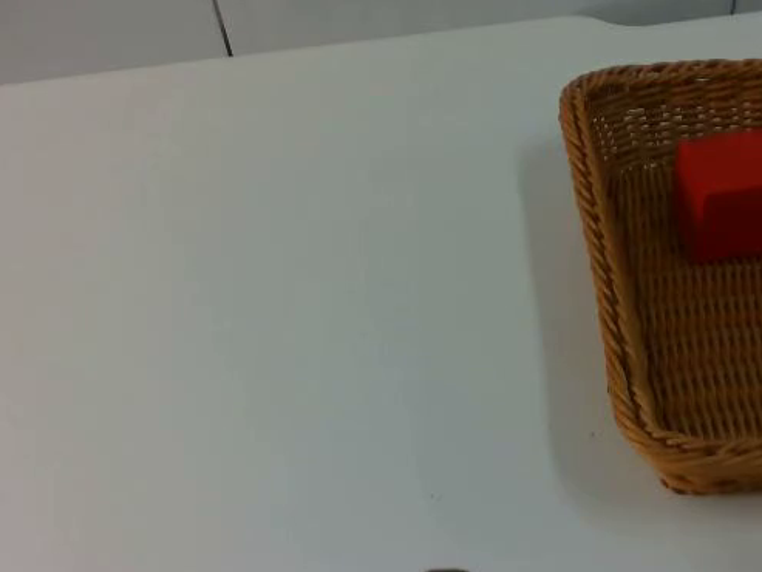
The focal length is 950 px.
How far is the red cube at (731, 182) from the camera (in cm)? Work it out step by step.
Real size ≈ 6.7 cm
Edges: (724, 134), (742, 256)
Size in pixels = sqrt((742 - 724)^2 + (256 - 134)^2) = 123 px
Distance from the camera = focal length * real size / size in pixels = 950 * 6.7 / 123 = 51.7 cm
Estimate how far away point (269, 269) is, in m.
0.560
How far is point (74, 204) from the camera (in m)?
0.602
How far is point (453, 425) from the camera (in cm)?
48.2
